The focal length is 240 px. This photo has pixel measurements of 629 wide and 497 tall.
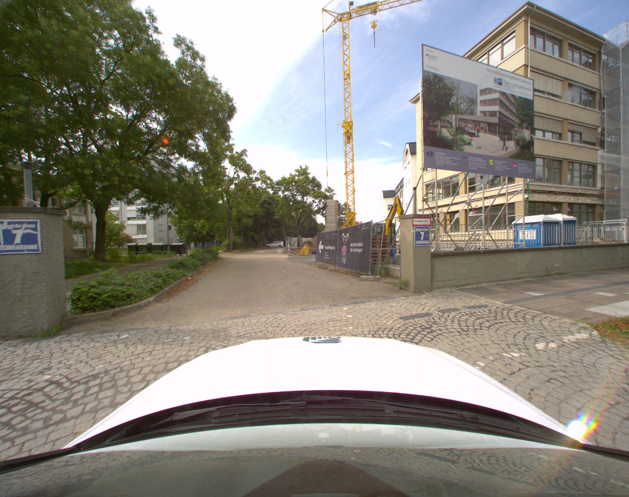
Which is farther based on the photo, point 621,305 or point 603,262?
point 603,262

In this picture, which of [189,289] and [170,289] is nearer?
[170,289]

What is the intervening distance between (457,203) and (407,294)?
2667cm

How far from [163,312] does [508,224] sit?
443 inches

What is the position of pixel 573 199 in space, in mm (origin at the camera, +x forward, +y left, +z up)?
(23290, -25155, 4626)

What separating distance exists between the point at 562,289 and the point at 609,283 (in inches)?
81.9

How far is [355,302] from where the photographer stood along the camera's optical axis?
551 centimetres

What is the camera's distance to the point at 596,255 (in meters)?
8.83

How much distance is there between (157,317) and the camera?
4.69 meters

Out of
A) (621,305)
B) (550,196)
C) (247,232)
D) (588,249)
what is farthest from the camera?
(247,232)

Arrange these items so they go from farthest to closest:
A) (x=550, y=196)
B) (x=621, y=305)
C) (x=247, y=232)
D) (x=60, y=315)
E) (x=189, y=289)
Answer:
(x=247, y=232) > (x=550, y=196) > (x=189, y=289) > (x=621, y=305) > (x=60, y=315)

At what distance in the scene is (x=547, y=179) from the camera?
72.9 feet

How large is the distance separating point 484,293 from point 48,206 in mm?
27500

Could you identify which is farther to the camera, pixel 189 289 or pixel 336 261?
pixel 336 261

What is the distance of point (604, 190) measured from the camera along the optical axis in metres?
25.2

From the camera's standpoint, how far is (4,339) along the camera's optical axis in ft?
12.2

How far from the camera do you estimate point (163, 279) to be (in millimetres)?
6584

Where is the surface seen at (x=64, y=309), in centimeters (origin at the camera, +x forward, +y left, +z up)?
(396, 428, -104)

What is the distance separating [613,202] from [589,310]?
3180cm

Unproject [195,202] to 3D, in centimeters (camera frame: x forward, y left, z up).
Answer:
(1283, 673, 242)

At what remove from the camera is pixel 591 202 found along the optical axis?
963 inches

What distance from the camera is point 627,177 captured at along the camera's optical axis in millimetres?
23535

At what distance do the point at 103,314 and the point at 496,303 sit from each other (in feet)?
26.2
